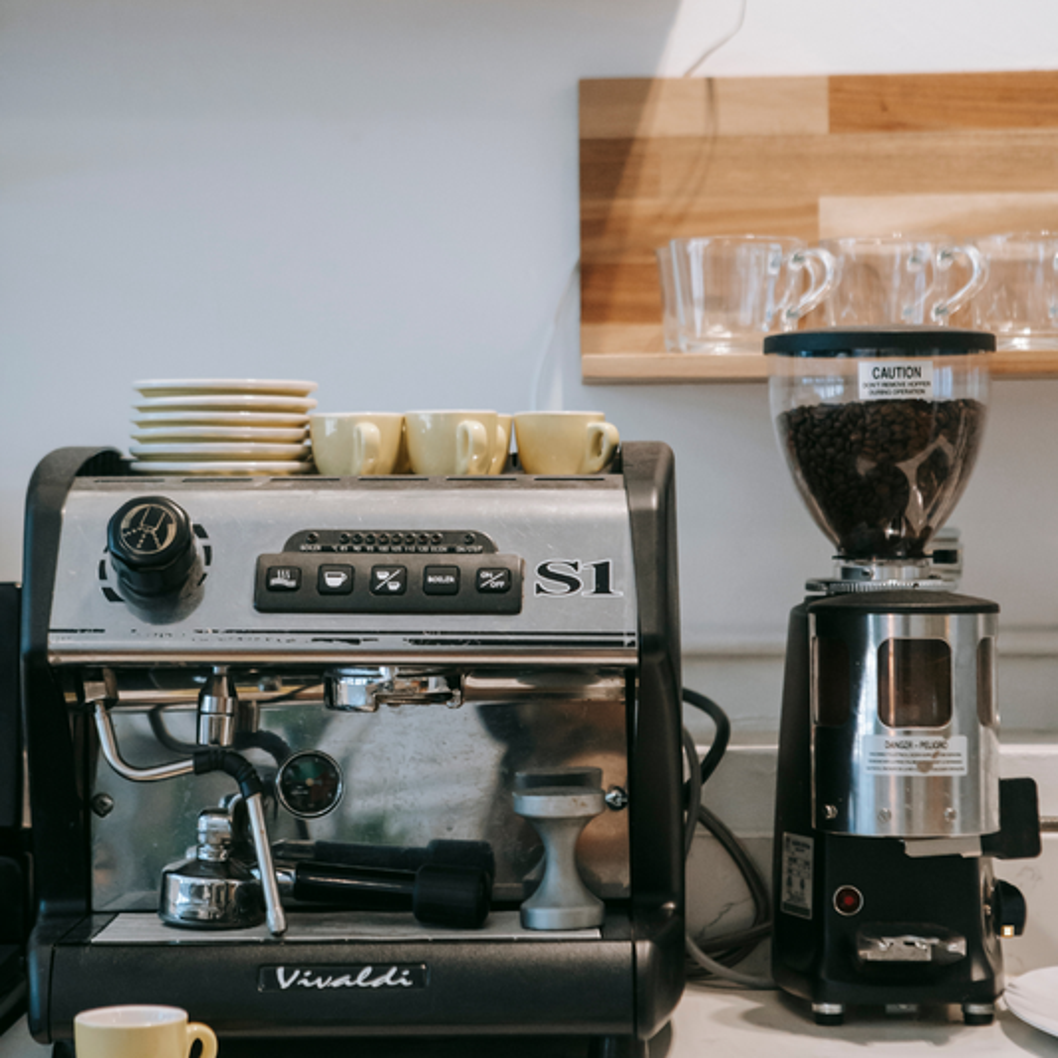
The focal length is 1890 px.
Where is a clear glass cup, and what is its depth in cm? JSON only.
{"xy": [737, 290], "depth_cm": 133.8}
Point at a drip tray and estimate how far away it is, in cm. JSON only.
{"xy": [330, 931], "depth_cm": 109.9}
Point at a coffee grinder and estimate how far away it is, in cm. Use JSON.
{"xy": [890, 685], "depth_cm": 115.6}
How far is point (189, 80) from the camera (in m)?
1.474
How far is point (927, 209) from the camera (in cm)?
144.7
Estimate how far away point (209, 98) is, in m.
1.475
